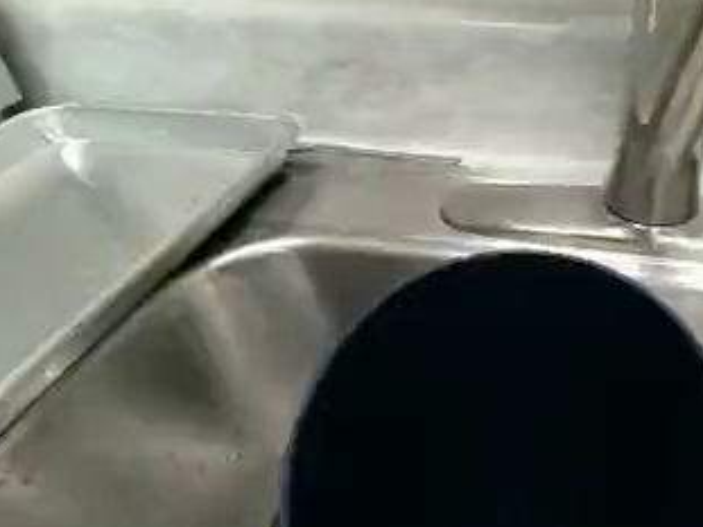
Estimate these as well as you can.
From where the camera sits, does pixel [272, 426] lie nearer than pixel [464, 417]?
no
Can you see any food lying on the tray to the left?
No, the tray looks empty.
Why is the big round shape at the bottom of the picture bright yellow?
It isn't yellow; the big round shape is very dark, almost black.
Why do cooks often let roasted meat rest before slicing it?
Resting helps the meat hold on to its juices when it's cut.
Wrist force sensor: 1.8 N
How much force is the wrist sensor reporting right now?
The wrist sensor is reporting 1.8 N.
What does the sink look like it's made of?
The sink seems to be made of stainless steel.
